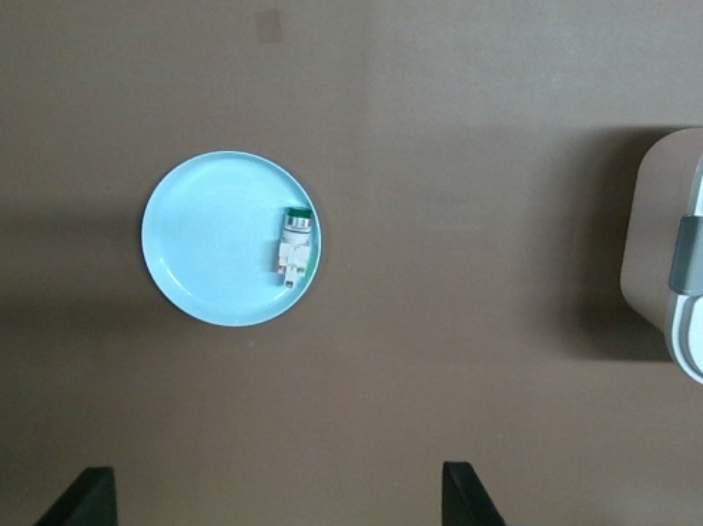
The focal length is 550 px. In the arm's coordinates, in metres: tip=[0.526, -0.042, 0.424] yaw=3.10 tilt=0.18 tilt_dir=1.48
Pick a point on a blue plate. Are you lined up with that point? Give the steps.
Blue plate: pixel (213, 223)
Where the gripper would land: (309, 221)
Gap right in the picture ≈ -0.102 m
Gap up in the picture ≈ -0.002 m
Picture right, in the arm's axes = (cos(yaw), sin(yaw)) = (cos(3.10), sin(3.10)) = (-0.999, 0.042)
Picture up, in the arm's axes = (-sin(yaw), cos(yaw)) = (-0.042, -0.999)
Move = gap right × picture right + gap up × picture up = -0.102 × (-0.999, 0.042) + (-0.002) × (-0.042, -0.999) = (0.102, -0.002) m
New position = tip + move = (0.526, -0.042) + (0.102, -0.002) = (0.628, -0.044) m
Distance to move = √(0.102² + (-0.002)²) = 0.102 m
Lined up (within 0.02 m)? 0.102 ≥ 0.02, so no
